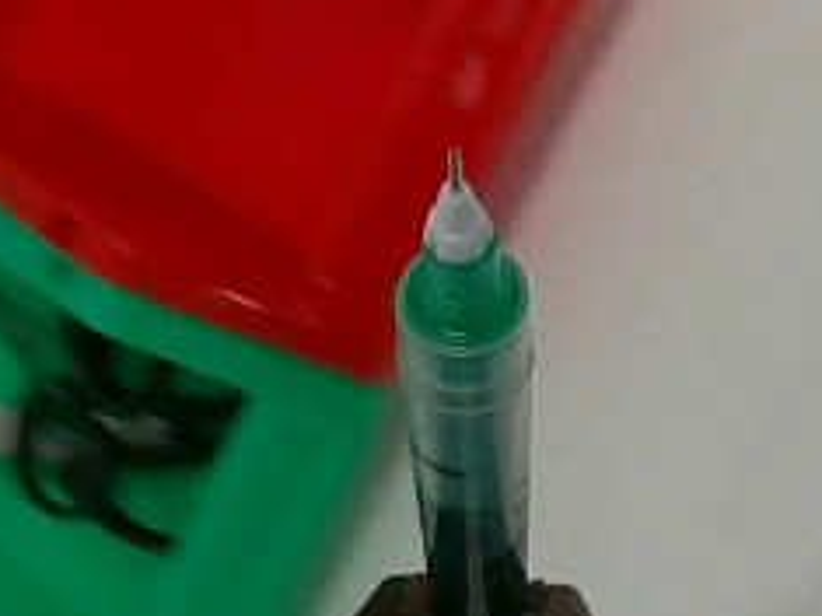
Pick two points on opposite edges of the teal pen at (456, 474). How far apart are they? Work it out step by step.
Real span ≈ 1.0 cm
Opposite edges: (414, 474), (526, 474)
Apparent span = 526 − 414 = 112 px
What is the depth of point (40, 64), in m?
0.384
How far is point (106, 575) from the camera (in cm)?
37.8
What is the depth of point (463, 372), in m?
0.110
